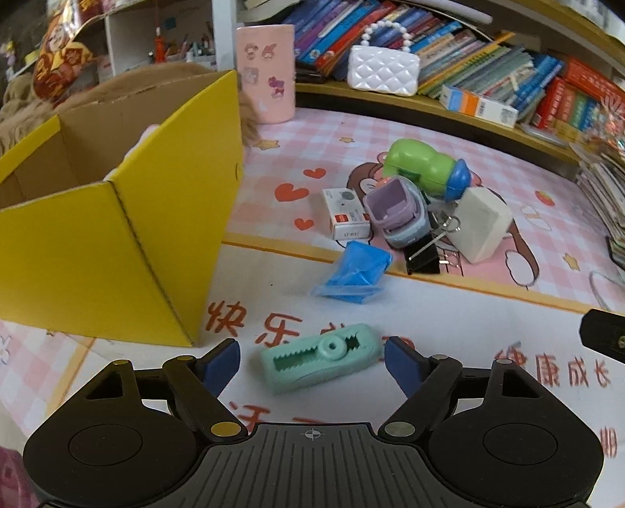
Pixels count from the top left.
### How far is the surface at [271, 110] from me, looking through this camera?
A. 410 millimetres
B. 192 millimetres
A. 410 millimetres

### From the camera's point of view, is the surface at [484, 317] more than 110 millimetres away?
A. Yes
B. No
A. Yes

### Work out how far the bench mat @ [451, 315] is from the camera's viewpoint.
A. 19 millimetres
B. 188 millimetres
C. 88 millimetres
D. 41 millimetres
B. 188 millimetres

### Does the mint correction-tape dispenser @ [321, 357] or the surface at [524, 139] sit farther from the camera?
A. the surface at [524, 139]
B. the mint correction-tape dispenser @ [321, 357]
A. the surface at [524, 139]

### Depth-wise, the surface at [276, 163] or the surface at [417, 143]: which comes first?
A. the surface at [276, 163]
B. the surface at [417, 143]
B. the surface at [417, 143]

